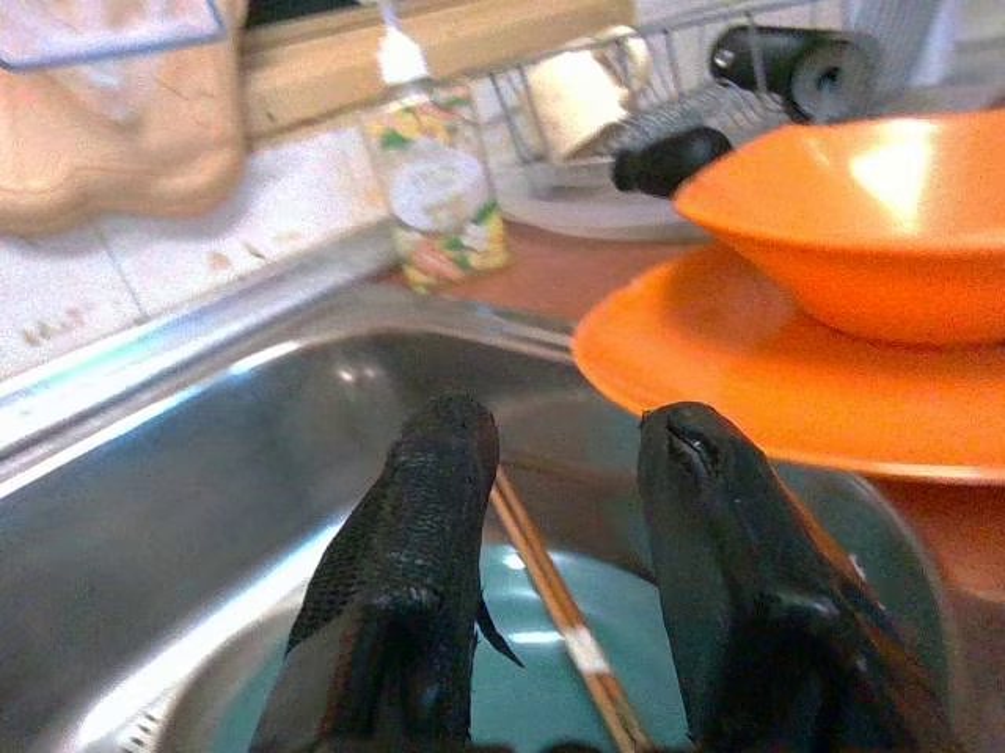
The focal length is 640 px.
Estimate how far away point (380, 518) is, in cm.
6.8
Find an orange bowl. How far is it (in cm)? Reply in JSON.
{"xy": [905, 218], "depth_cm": 29.4}
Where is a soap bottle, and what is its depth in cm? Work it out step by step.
Pixel: (424, 137)
Opposite edges: (375, 166), (479, 138)
Span in the image = √((479 − 375)² + (166 − 138)²) = 108 px
Actual span ≈ 6.9 cm
Depth = focal length × actual span / span in the image = 640 × 6.9 / 108 = 40.9 cm
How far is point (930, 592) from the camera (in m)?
0.157
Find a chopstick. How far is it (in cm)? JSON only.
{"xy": [619, 717], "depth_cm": 27.7}
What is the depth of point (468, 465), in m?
0.080
